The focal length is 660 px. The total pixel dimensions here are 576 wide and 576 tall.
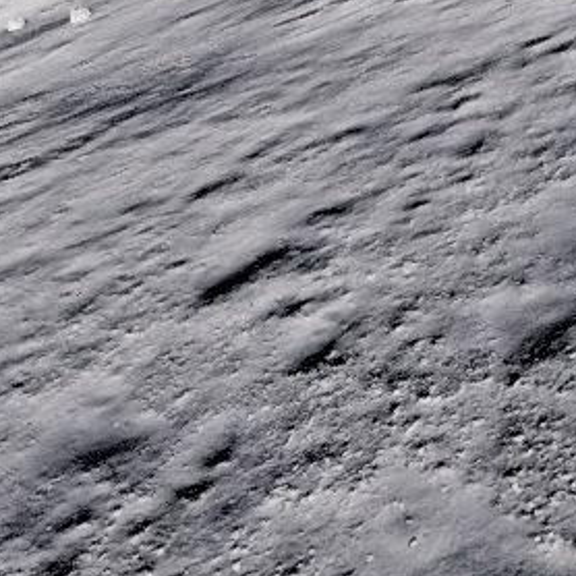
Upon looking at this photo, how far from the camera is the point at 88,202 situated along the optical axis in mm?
12587

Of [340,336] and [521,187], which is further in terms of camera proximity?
[521,187]

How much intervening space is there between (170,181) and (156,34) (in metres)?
14.1

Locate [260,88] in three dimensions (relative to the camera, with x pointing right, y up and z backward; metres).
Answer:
(-0.60, 4.46, -14.52)

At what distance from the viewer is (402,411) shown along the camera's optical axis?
18.7 feet

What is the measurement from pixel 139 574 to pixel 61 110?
54.7 feet

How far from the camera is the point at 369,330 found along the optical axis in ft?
22.1

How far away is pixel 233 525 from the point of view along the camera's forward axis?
541 cm

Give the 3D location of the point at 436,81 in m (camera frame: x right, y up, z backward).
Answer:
(2.62, 3.66, -11.38)

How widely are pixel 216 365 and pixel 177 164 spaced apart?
6340 mm

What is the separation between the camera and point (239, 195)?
10451 mm

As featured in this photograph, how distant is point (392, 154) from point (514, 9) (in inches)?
227

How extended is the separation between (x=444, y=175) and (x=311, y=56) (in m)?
7.54

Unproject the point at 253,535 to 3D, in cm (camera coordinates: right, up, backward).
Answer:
(-25, -190, -526)

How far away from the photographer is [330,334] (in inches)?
272

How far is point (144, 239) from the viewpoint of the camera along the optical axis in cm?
1041

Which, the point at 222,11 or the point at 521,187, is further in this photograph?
the point at 222,11

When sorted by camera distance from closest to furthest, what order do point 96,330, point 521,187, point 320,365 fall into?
point 320,365 → point 521,187 → point 96,330

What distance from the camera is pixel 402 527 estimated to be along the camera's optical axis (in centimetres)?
482

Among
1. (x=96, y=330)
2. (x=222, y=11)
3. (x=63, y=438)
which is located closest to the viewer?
(x=63, y=438)

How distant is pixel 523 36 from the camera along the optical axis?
1167cm

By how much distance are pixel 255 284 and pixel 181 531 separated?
336 centimetres

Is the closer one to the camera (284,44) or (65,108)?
(284,44)
